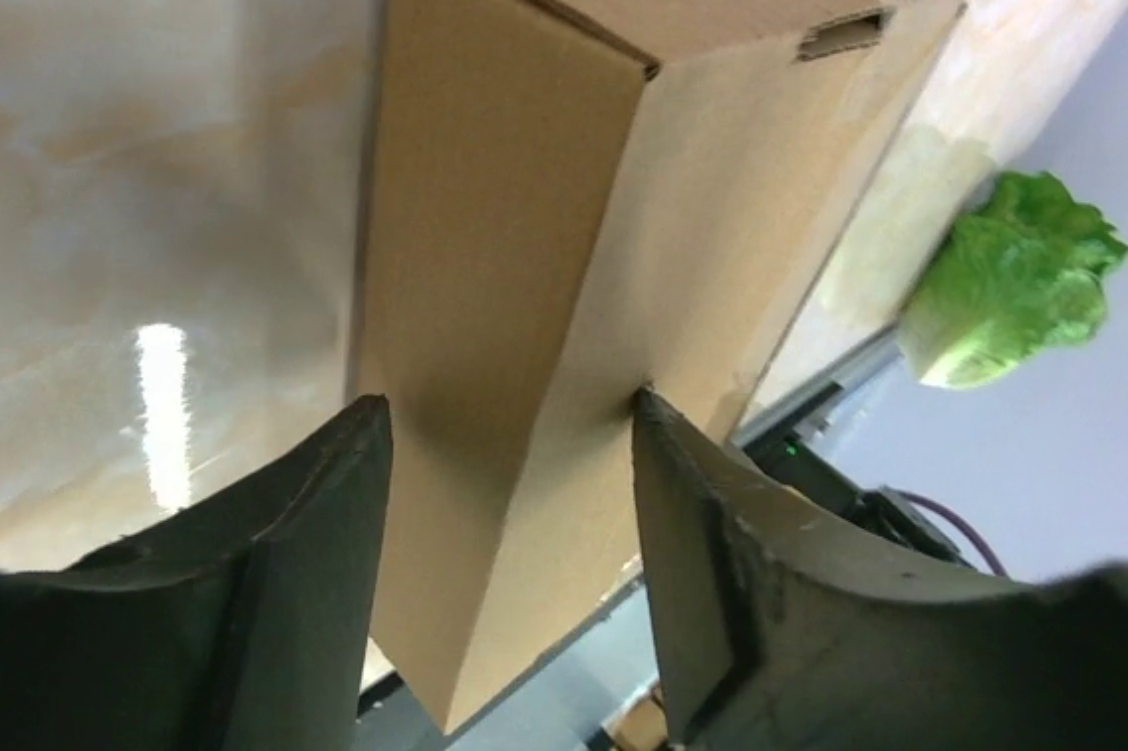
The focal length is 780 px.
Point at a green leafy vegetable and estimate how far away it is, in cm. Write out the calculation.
Pixel: (1011, 289)
Endpoints: (960, 387), (1071, 202)
Size in pixels = √((1071 − 960)² + (387 − 202)²) = 216 px
Actual size ≈ 15.4 cm
Distance = focal length × actual size ÷ size in pixels = 780 × 15.4 ÷ 216 = 55.6 cm
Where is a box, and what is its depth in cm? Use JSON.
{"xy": [640, 106], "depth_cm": 8.7}
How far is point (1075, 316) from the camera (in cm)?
50.6
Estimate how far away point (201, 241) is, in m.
0.121
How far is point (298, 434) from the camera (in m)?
0.170
